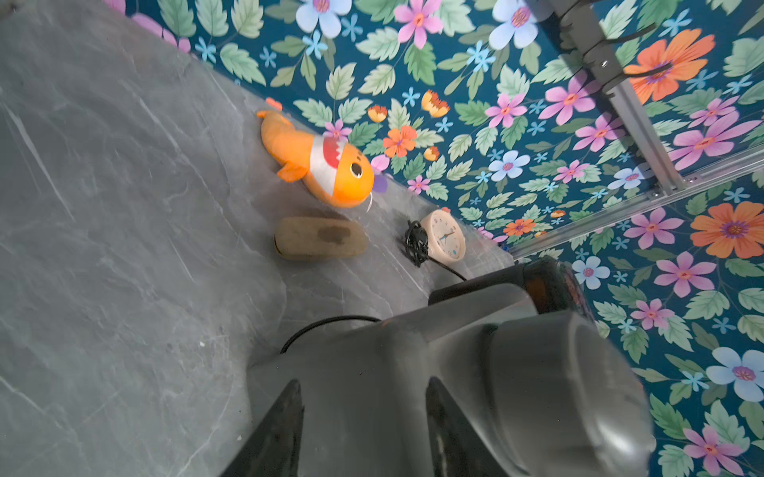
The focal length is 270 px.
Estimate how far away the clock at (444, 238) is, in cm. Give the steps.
Actual size ≈ 12.5 cm
Opposite edges: (437, 209), (450, 263)
Size in the image = √((450 − 437)² + (263 − 209)²) = 56 px
Distance from the camera = focal length × actual size / size in the image = 270 × 12.5 / 56 = 60.3 cm
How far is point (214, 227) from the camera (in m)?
0.36
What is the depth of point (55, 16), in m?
0.34
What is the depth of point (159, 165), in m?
0.34
